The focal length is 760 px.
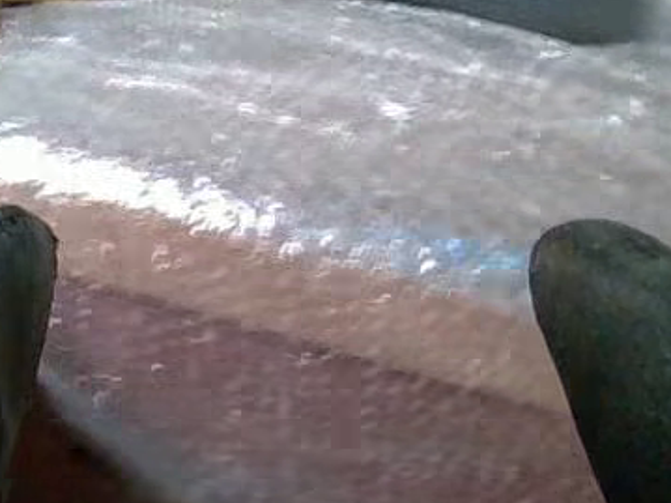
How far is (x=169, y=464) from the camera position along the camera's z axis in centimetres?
45.8

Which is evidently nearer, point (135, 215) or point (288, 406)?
point (135, 215)

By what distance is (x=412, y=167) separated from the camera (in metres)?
0.29

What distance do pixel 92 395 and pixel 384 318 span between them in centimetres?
23.5

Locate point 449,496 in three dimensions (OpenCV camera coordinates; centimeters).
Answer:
(4.8, 10.7, 34.5)

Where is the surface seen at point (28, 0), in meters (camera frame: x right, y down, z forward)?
(-0.195, -0.159, 0.449)

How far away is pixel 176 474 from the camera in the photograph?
464 millimetres

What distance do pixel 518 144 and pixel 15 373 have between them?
0.800 ft

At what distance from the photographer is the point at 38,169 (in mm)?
322

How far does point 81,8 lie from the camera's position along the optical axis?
0.42m

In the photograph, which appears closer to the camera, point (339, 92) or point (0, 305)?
point (0, 305)

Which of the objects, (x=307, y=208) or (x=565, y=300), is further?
(x=307, y=208)

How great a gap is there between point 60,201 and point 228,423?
0.480 feet

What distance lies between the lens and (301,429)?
1.189 feet

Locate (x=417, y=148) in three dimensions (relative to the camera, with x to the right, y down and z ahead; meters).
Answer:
(0.031, -0.041, 0.301)

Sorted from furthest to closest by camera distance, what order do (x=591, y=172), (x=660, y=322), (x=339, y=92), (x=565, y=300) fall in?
(x=339, y=92) > (x=591, y=172) > (x=565, y=300) > (x=660, y=322)

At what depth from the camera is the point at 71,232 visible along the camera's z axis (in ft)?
1.08

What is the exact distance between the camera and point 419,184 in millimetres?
290

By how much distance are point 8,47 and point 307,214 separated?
23.0 cm

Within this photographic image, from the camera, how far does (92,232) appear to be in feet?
1.06

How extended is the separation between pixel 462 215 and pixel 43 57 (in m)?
0.24

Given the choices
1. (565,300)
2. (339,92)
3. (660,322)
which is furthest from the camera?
(339,92)

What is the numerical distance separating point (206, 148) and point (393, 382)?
122 mm
